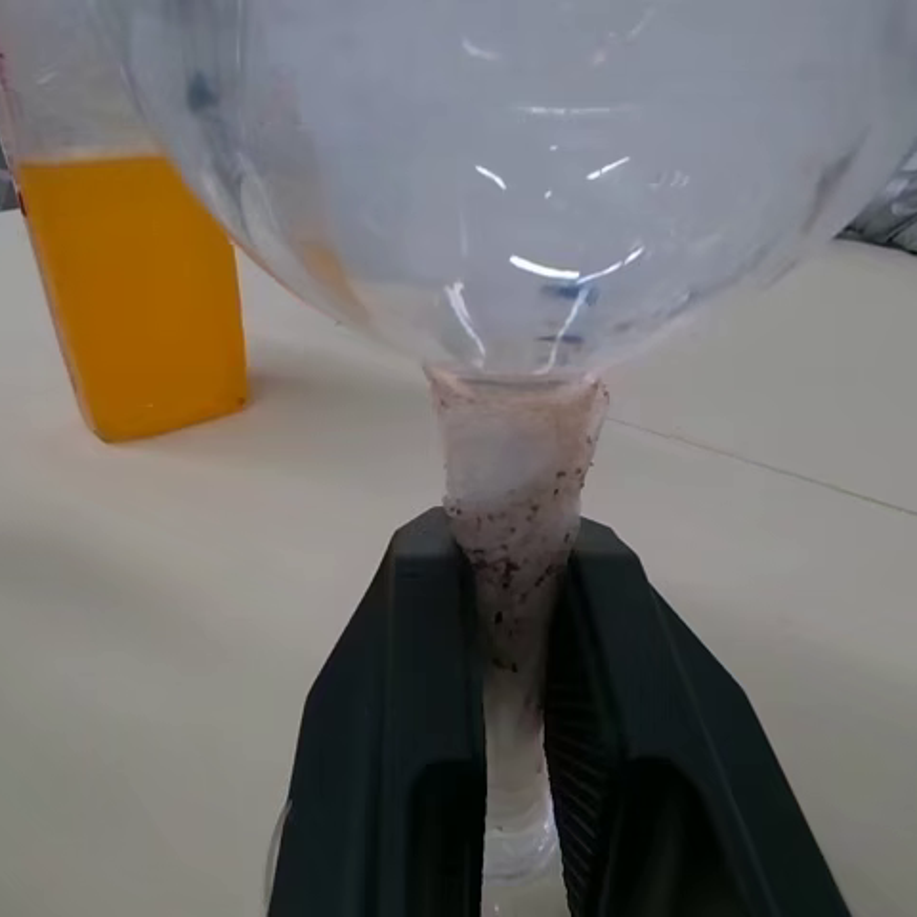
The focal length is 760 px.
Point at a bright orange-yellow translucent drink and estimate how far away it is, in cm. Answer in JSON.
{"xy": [178, 367], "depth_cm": 24.4}
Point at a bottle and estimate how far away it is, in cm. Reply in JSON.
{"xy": [96, 190], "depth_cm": 21.0}
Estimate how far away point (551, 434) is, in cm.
6.9
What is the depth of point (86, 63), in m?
0.198
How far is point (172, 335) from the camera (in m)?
0.238
